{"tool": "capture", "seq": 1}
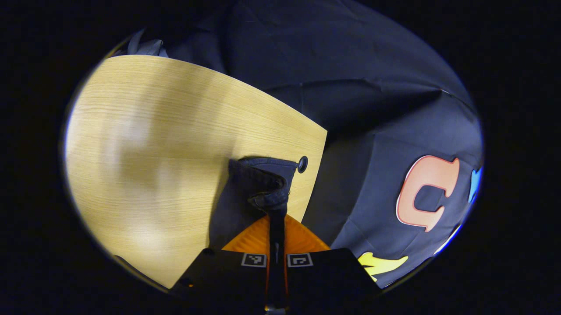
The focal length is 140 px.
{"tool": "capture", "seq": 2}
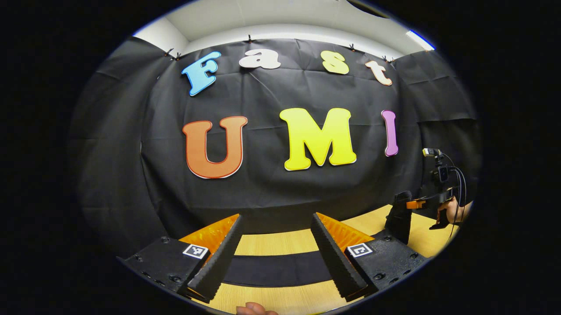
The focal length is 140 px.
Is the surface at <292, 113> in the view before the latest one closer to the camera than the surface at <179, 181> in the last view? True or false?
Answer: True.
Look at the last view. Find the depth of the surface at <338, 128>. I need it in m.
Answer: 0.583 metres.
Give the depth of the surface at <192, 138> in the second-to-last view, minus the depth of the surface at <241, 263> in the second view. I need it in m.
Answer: -0.177 metres.
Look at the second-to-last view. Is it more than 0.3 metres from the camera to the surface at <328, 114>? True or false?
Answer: True.
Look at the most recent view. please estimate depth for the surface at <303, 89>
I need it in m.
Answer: 0.572 metres.
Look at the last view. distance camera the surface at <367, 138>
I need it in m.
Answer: 0.608 metres.
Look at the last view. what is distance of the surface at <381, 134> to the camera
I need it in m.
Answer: 0.615 metres.
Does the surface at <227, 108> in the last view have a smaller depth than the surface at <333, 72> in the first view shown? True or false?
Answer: False.
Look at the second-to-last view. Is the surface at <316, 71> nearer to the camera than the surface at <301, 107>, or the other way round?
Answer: The surface at <316, 71>.
